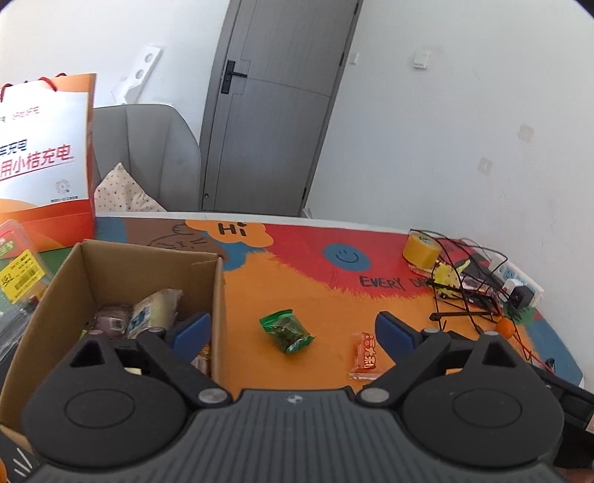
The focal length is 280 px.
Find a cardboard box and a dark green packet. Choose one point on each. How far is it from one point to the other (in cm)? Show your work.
Cardboard box: pixel (100, 274), depth: about 23.5 cm
Dark green packet: pixel (283, 326), depth: about 29.6 cm
Difference in the image plane: about 19.9 cm
Depth difference = 29.6 - 23.5 = 6.1 cm
Distance = sqrt(difference in the image plane^2 + depth difference^2) = sqrt(19.9^2 + 6.1^2) = 20.8 cm
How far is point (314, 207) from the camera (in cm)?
205.3
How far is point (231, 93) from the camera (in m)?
1.566
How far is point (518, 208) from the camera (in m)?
0.630
